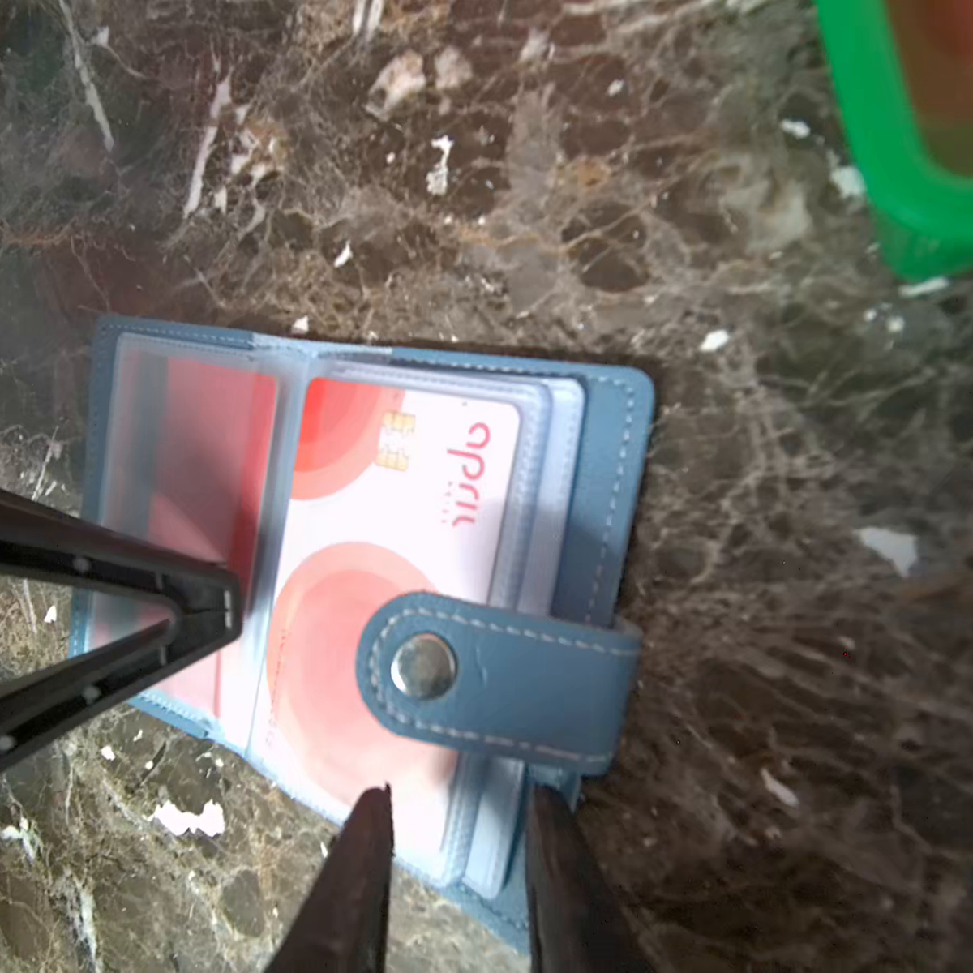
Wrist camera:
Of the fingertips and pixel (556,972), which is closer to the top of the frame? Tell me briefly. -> The fingertips are nearer the top of the frame than pixel (556,972).
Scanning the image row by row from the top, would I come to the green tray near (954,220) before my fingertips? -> Yes.
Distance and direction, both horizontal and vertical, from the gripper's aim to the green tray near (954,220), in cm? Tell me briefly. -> 4.7 centimetres to the right and 8.7 centimetres up, roughly.
